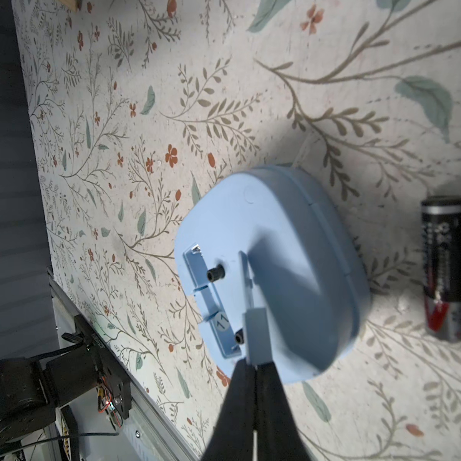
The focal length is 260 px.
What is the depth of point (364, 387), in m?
0.130
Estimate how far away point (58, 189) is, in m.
0.420
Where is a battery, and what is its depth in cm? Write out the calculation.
Position in the image: (444, 267)
Edge pixels: (443, 196), (445, 340)
Size in pixels = sqrt((445 - 443)**2 + (340 - 196)**2) = 144 px
Actual size ~ 4.8 cm
Distance from the camera = focal length * actual size / size in pixels = 260 * 4.8 / 144 = 8.7 cm
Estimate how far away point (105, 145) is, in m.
0.278
